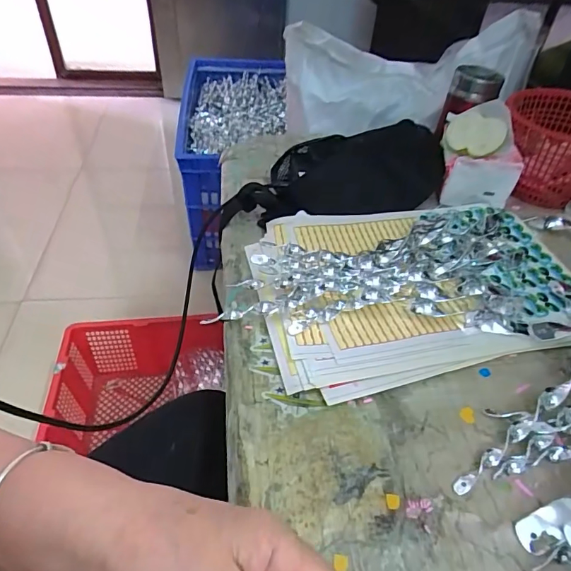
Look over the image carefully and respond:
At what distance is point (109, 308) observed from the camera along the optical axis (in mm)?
1390

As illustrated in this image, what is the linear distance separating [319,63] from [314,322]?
55.0 centimetres

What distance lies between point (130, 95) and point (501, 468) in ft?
8.72

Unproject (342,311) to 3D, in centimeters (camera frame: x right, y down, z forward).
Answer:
(6.0, 2.7, 46.3)

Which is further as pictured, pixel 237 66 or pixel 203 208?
pixel 237 66

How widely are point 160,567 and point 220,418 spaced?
1.019 feet

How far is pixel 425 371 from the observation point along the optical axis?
1.399ft

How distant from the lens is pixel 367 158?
632mm

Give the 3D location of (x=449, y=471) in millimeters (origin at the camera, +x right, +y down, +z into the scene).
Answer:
(136, 154, 361)

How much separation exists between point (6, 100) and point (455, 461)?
2.76 meters

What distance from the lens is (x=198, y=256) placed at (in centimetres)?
143.8

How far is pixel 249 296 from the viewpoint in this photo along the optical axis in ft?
1.59

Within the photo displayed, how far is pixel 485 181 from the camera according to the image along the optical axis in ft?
2.04

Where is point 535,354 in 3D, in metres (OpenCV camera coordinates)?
(0.259, 0.072, 0.454)

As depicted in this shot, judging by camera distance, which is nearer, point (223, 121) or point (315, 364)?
point (315, 364)

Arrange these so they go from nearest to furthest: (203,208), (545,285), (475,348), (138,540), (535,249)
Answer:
1. (138,540)
2. (475,348)
3. (545,285)
4. (535,249)
5. (203,208)

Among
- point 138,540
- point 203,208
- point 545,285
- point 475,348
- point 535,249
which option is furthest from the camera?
point 203,208

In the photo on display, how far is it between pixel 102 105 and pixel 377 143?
6.999ft

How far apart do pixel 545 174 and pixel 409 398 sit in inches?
17.21

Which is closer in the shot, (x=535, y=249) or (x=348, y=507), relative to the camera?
(x=348, y=507)

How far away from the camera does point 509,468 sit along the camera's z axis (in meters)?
0.36

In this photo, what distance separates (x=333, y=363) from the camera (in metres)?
0.42

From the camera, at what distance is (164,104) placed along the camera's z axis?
7.901 ft
